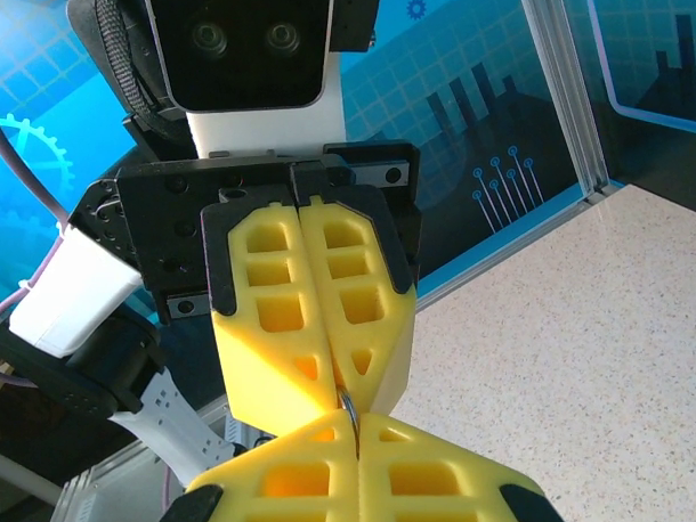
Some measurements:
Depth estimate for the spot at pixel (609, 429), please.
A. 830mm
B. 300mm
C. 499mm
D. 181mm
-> C
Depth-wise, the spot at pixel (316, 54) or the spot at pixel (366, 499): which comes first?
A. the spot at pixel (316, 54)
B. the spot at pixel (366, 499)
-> B
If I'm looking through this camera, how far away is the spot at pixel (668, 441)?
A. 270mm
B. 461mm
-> B
